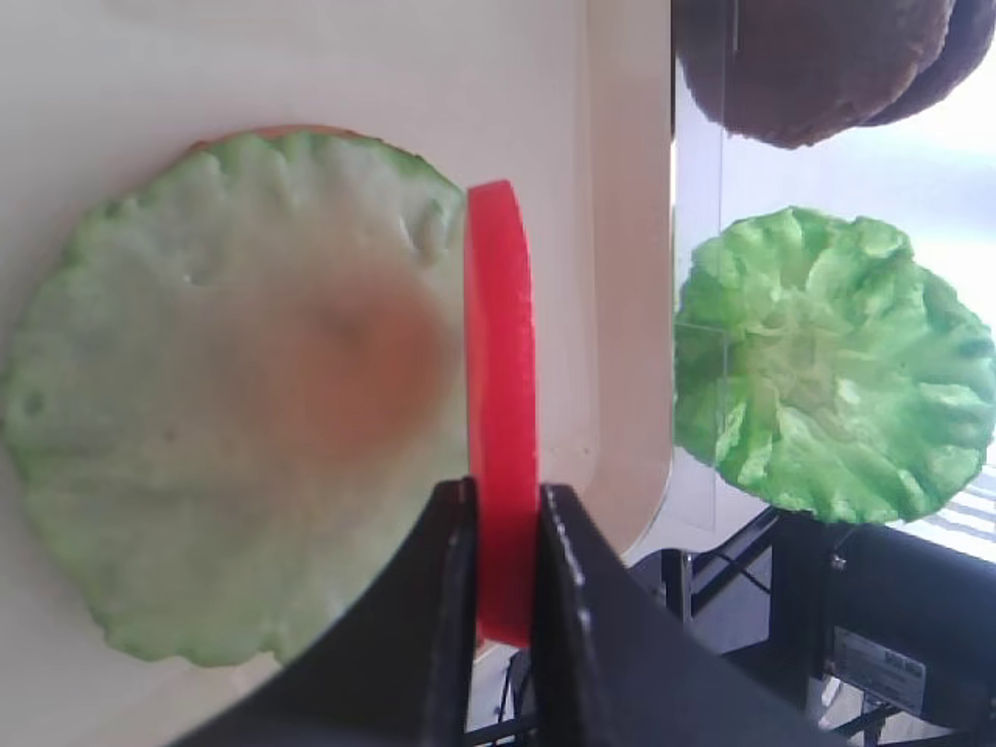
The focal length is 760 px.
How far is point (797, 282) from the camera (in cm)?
26.8
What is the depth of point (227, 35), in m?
0.16
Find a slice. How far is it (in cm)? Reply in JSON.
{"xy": [501, 374], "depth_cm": 9.6}
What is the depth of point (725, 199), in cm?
30.7
